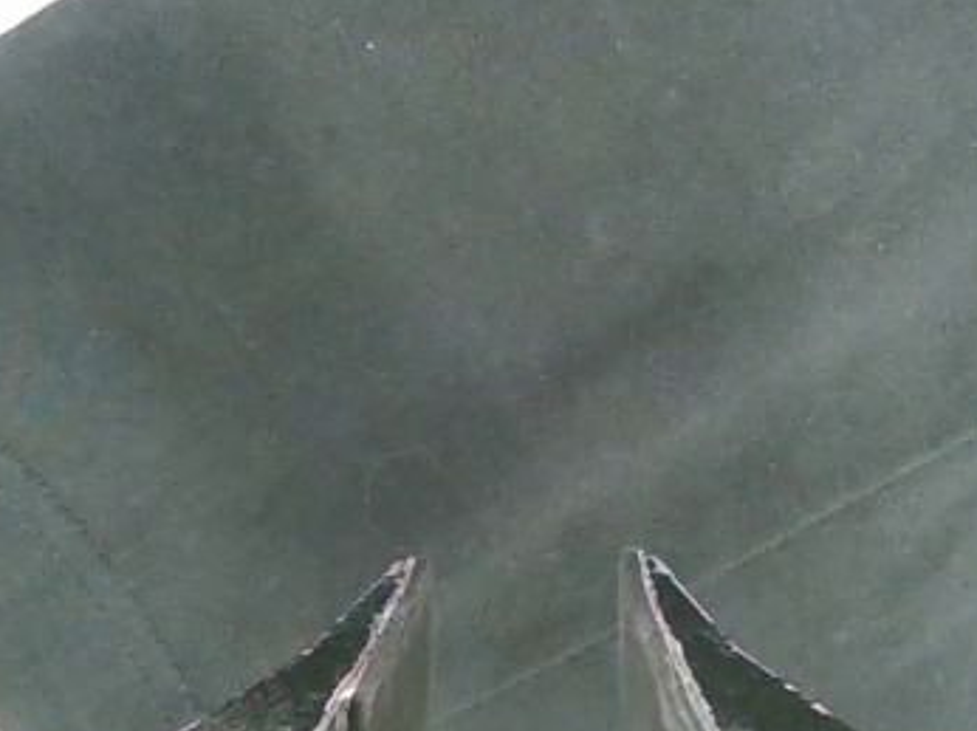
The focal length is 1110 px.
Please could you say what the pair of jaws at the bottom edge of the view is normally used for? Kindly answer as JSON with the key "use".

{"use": "grasping and holding objects"}

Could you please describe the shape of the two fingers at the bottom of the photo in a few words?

Tapered, narrowing towards the tips

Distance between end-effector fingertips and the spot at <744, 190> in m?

0.071 metres.

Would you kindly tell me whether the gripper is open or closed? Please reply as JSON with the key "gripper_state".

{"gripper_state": "open"}

